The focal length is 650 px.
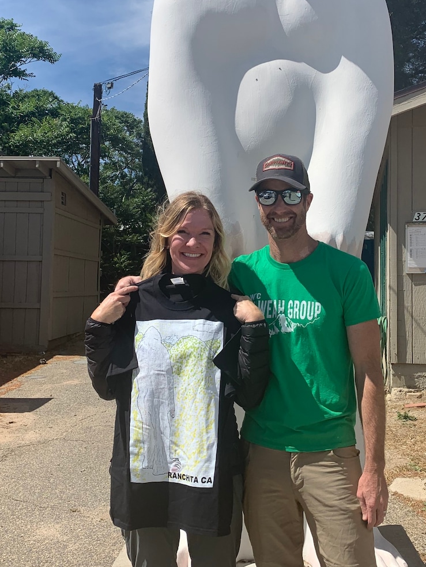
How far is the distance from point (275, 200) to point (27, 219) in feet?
27.1

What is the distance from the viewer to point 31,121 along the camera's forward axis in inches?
752

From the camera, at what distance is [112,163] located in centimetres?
2161

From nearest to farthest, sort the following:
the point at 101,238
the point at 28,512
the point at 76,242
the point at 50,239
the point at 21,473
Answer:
the point at 28,512 < the point at 21,473 < the point at 50,239 < the point at 76,242 < the point at 101,238

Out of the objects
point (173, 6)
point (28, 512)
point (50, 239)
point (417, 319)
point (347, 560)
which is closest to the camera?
point (347, 560)

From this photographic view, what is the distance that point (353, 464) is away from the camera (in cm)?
159

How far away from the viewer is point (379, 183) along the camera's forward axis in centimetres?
706

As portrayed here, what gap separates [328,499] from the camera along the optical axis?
5.01ft

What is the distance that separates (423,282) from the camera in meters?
6.44

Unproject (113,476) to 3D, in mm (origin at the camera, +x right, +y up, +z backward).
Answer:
(-239, -467, -1615)

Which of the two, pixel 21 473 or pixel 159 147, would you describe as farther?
pixel 21 473

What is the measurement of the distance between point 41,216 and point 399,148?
17.1ft

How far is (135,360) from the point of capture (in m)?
1.61

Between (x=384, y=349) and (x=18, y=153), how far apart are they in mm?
13999

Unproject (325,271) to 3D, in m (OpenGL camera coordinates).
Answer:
(0.28, 0.03, -1.61)

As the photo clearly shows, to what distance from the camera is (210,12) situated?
2.02 m

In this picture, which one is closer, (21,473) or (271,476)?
(271,476)

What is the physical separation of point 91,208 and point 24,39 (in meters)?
9.72

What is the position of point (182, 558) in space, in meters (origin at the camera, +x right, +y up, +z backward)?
(-0.09, -0.84, -2.05)

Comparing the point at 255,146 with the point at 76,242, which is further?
the point at 76,242

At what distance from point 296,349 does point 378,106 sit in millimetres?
902

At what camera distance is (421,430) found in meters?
5.25

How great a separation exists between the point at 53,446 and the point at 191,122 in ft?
11.6
